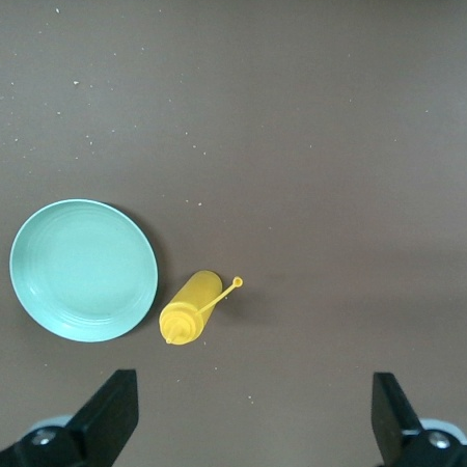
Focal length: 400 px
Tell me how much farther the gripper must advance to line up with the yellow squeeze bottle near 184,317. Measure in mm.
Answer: 250 millimetres
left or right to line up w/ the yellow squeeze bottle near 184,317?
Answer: left
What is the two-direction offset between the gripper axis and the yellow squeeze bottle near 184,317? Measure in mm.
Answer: left 92 millimetres / down 54 millimetres
